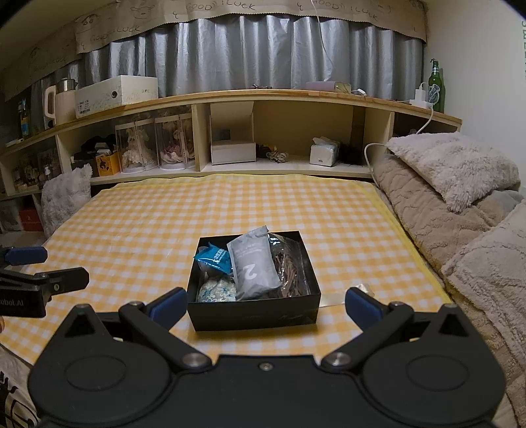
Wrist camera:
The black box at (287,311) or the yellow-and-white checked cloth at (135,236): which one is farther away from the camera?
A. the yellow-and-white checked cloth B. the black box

A.

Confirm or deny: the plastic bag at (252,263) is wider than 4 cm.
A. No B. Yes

B.

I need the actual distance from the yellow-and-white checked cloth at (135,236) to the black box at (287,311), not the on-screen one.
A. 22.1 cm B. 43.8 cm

B.

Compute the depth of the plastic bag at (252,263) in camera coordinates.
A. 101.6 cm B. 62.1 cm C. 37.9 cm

C.

